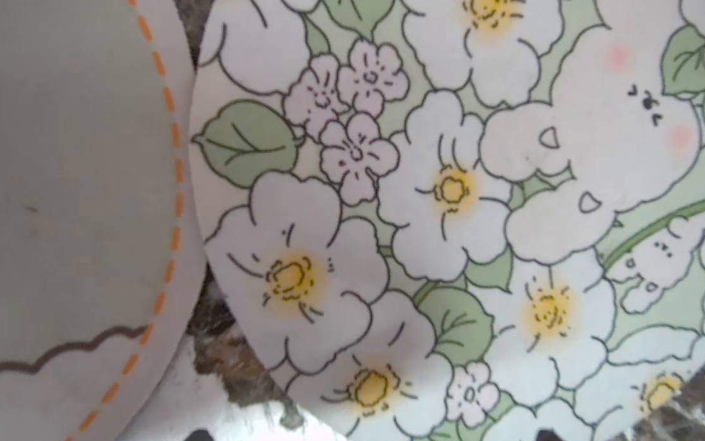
Of the two, the spot at x=314, y=126 and the spot at x=701, y=280, which is closest to the camera? Answer: The spot at x=314, y=126.
does the spot at x=359, y=440 sit further than 20 centimeters away from the lens
Reply YES or NO. Answer: NO.
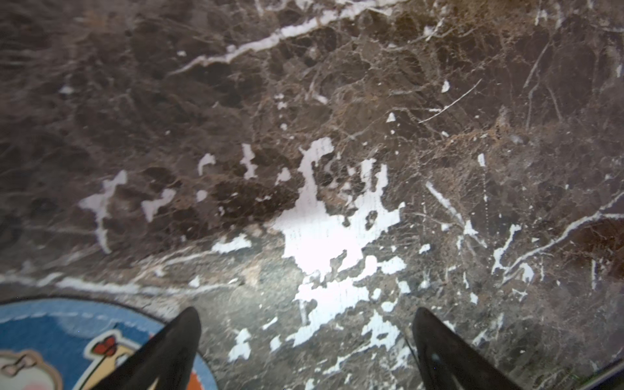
Of the two, the spot at x=435, y=32 and the spot at x=184, y=272, which is closest to the camera? Answer: The spot at x=184, y=272.
does the spot at x=209, y=70 sit further than 5 centimeters away from the lens
Reply YES or NO. Answer: YES.
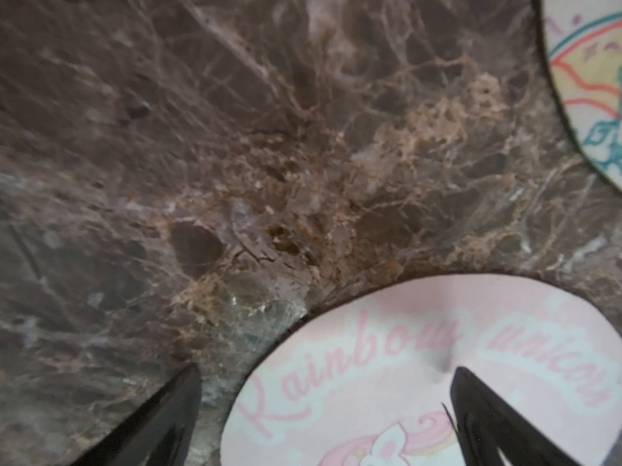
Of the two, the spot at x=275, y=119 and the spot at x=519, y=343, which is closest to the camera? Answer: The spot at x=275, y=119.
does the spot at x=425, y=58 sit further than 9.3 centimeters away from the lens
Reply YES or NO. Answer: NO.
